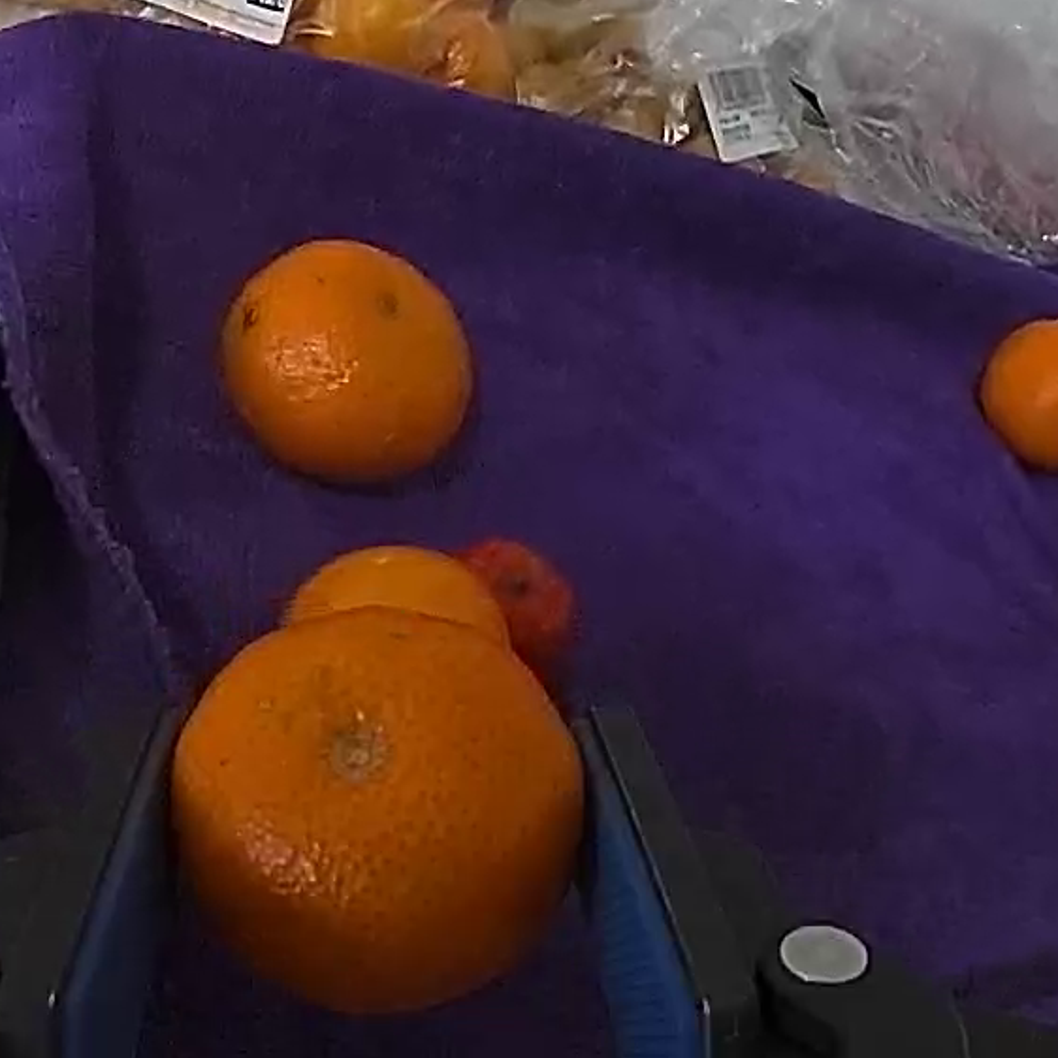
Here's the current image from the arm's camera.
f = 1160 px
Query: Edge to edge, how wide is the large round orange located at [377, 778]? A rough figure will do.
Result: 37 mm
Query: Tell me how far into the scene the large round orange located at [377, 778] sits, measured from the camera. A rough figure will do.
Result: 96 mm
